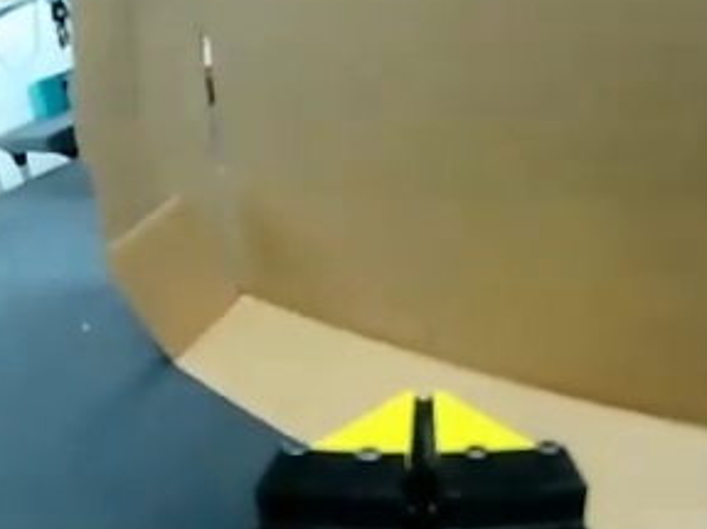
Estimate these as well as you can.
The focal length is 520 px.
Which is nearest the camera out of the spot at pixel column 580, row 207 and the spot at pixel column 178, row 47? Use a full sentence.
In the depth comparison of the spot at pixel column 580, row 207 and the spot at pixel column 178, row 47, the closer one is the spot at pixel column 580, row 207.
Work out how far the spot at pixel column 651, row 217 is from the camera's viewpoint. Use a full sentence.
The spot at pixel column 651, row 217 lies at roughly 8.5cm from the camera.
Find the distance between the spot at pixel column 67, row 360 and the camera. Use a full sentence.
Seen from the camera, the spot at pixel column 67, row 360 lies at a depth of 18.4cm.
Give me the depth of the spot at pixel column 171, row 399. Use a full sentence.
The distance between the lens and the spot at pixel column 171, row 399 is 15.3cm.
